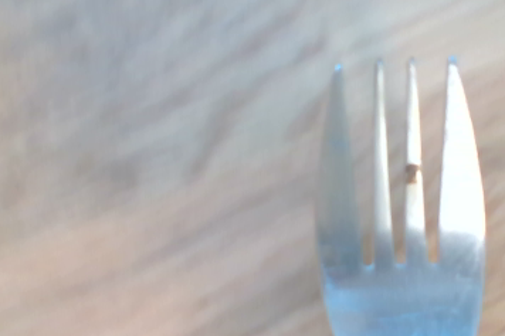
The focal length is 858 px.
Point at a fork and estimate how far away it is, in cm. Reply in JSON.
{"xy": [399, 273], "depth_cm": 14.3}
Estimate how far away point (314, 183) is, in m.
0.15
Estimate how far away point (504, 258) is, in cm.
14.8
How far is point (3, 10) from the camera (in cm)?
15.0
